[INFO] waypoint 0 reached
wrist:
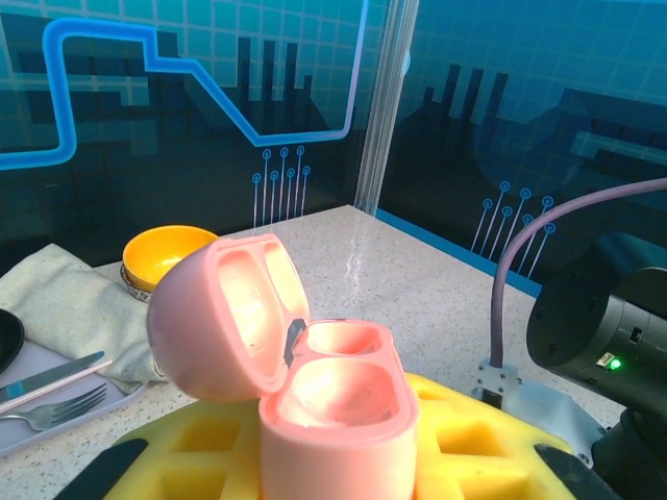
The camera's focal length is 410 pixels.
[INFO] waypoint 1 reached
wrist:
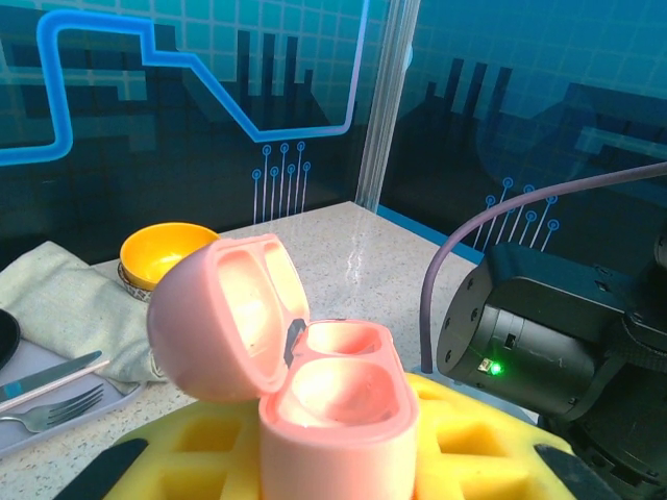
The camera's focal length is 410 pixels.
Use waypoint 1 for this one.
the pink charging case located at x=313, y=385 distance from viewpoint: 68 mm
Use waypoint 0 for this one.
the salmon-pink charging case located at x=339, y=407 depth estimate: 64 mm
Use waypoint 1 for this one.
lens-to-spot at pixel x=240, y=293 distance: 69 mm
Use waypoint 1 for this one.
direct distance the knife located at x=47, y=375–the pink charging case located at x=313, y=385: 391 mm
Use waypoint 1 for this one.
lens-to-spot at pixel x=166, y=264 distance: 476 mm
